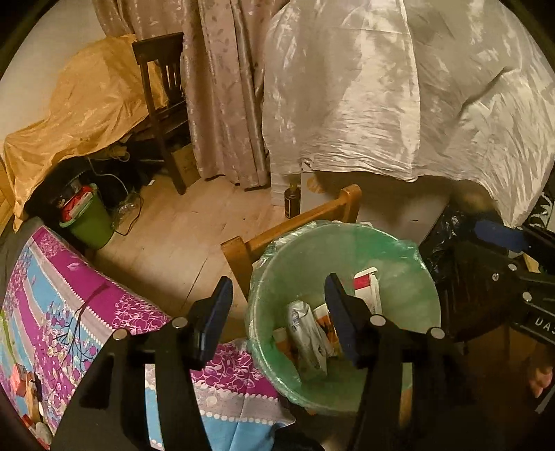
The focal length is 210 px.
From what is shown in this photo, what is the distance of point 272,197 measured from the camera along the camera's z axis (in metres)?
1.078

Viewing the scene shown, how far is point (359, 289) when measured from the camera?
34.3 centimetres

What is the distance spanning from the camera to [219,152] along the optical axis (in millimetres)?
1158

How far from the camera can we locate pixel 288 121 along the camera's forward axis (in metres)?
0.690

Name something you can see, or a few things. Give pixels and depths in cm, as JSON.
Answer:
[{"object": "wooden chair", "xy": [312, 215], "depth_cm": 33.6}, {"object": "white wipes packet", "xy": [307, 342], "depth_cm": 27.0}, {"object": "lined trash bin", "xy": [409, 278], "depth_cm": 26.8}]

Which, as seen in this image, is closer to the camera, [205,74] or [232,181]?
[205,74]

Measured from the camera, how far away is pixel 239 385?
7.98 inches

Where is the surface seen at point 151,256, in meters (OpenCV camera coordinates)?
(-0.659, 0.140, 0.946)

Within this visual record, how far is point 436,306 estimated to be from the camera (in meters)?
0.208

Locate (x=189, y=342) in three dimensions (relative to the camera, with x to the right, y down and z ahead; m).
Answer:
(-0.034, 0.043, 0.068)

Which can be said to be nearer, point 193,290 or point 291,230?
point 291,230

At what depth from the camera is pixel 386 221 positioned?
2.122 ft

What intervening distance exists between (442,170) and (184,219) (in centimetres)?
117.0

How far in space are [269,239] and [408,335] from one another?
25.8cm

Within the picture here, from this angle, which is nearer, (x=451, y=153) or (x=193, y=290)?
(x=451, y=153)

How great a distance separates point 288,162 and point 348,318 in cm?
80.8

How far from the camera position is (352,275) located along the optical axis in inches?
13.81

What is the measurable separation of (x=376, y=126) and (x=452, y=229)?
450 millimetres
